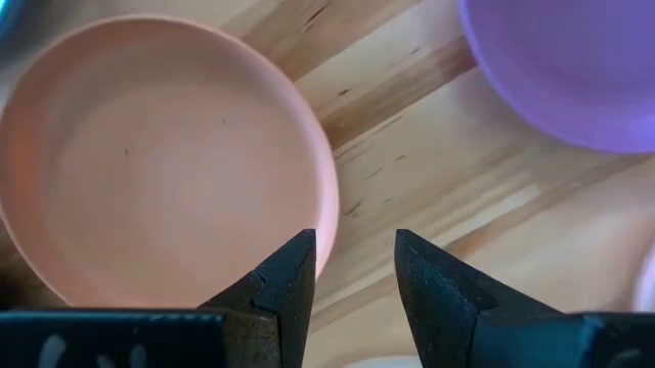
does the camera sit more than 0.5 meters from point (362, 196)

nope

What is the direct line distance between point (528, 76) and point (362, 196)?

0.108 meters

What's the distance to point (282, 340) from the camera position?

0.061 meters

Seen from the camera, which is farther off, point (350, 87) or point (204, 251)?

point (204, 251)

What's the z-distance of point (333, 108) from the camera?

0.186 meters

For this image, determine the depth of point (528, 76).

0.169 meters

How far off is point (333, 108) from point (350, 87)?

0.015 meters

